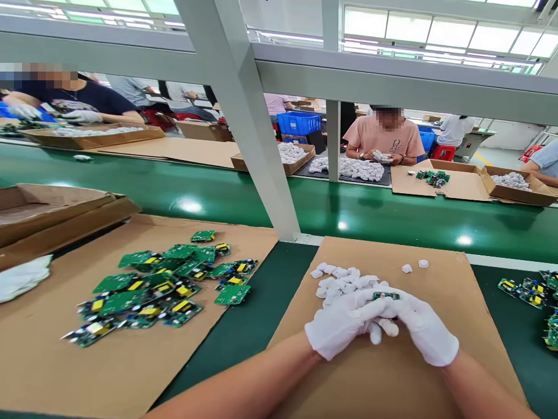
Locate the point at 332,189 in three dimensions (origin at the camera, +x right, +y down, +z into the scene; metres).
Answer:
(0.223, -0.122, 0.838)

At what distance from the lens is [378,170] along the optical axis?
0.75 metres

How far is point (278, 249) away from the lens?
0.51 m

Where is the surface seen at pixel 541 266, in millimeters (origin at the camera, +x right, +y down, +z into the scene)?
(629, 200, 218)

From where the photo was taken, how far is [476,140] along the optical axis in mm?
2289

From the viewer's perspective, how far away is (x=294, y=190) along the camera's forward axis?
3.140ft

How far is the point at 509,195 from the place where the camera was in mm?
446

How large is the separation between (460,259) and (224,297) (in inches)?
20.24

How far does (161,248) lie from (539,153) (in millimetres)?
1767

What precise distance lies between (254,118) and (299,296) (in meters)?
0.39

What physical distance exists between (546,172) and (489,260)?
45.63 inches

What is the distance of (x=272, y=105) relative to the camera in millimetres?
3160

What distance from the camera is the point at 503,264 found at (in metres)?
0.25

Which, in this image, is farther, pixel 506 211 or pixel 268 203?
pixel 506 211

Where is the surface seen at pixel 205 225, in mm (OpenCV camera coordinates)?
(-177, 59, 643)

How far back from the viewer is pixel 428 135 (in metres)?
2.10

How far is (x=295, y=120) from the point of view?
123.19 inches

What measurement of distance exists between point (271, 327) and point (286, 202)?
0.952ft

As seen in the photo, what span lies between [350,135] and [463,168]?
38.37 inches

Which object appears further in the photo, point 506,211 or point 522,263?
point 506,211
